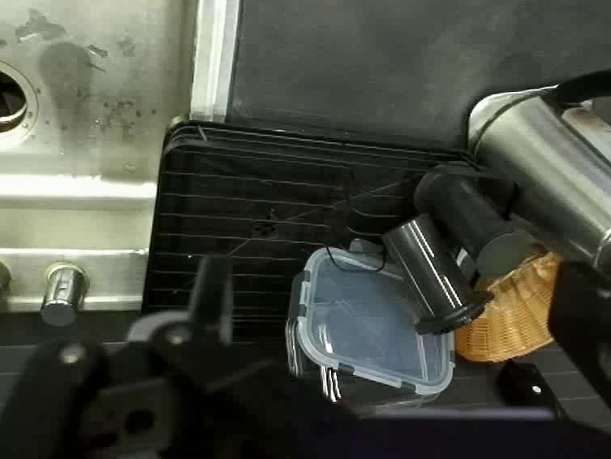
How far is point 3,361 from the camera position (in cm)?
69.4

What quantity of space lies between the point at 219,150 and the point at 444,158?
0.931ft

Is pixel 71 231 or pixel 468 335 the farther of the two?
pixel 468 335

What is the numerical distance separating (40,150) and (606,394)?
721 millimetres

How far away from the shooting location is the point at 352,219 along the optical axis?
72.7cm

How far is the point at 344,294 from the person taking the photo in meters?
0.726

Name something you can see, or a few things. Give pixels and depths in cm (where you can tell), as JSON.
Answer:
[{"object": "kettle", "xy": [568, 171], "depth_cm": 63.0}, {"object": "clear container", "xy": [373, 317]}]

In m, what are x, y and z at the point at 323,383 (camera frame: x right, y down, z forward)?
(0.020, 0.175, 0.679)

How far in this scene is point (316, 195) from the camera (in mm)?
690

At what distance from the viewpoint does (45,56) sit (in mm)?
664

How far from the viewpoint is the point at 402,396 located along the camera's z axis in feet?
2.349

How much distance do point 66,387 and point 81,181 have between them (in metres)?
0.707

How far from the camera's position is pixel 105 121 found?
72.4 cm

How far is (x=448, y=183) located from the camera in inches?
27.31

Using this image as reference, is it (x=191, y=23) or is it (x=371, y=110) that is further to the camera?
(x=371, y=110)

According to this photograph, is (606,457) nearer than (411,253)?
Yes

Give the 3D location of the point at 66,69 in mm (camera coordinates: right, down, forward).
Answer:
(-277, -186, 678)

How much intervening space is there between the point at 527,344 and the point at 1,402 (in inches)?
26.21
